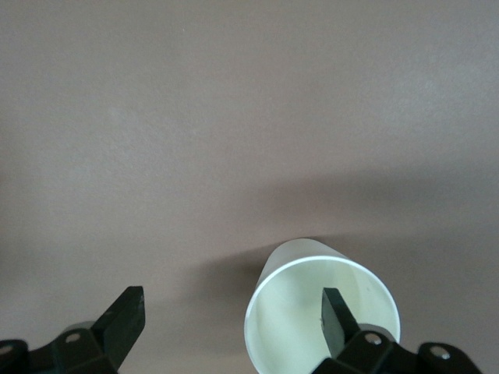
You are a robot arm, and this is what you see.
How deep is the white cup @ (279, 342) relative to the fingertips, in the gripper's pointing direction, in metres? The white cup @ (279, 342) is 0.025 m ahead.
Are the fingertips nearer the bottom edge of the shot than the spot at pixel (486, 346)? No.
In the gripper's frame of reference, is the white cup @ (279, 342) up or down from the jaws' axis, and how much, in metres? Move 0.037 m down.
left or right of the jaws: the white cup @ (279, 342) Right, no doubt.
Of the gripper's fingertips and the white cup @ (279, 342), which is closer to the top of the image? The gripper's fingertips are nearer the top of the image than the white cup @ (279, 342).
